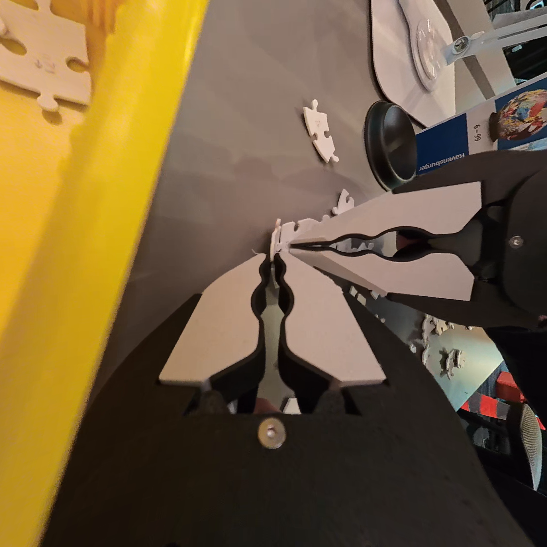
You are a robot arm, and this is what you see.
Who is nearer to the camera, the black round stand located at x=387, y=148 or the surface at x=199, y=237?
the surface at x=199, y=237
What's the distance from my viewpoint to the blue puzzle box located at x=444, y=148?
10.0 inches
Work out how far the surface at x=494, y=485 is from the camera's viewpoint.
14.0 inches
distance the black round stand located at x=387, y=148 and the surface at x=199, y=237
7.9 inches
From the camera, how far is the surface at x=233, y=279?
4.0 inches
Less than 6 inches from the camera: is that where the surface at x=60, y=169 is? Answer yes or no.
yes
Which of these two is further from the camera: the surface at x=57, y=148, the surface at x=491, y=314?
the surface at x=491, y=314
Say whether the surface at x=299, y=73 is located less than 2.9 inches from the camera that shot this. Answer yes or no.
no
